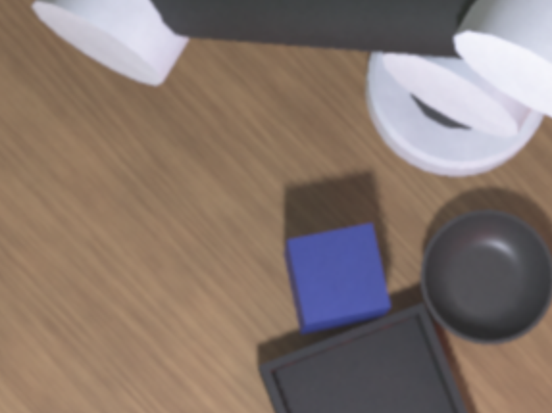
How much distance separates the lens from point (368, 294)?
138.0cm

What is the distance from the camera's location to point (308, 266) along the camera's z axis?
1.381 m

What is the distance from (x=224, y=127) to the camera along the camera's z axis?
1.455m

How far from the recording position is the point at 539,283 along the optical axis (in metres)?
1.431

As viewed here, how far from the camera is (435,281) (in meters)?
1.432

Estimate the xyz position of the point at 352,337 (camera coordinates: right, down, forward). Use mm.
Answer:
(53, 89, 1404)

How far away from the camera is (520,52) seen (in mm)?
1135

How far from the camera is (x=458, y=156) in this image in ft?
4.669

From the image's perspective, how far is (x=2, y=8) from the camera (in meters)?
1.462
